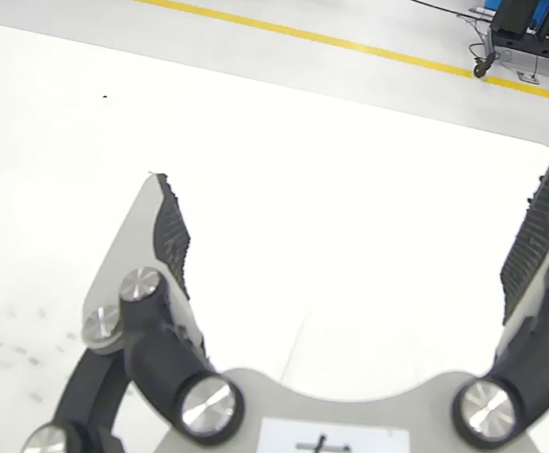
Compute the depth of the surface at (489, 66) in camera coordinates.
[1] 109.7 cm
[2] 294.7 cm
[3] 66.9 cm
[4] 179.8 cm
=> 4
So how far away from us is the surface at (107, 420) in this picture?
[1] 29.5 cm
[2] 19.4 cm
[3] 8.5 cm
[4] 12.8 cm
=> 3
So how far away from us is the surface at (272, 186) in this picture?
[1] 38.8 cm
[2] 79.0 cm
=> 1
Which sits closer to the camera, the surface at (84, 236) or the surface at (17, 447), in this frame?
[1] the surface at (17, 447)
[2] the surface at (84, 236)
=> 1
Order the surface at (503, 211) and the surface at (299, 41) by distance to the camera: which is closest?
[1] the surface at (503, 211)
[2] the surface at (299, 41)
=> 1
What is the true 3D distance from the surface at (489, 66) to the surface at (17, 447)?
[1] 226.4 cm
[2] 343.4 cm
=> 1
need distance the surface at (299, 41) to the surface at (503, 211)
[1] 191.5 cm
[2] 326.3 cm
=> 1
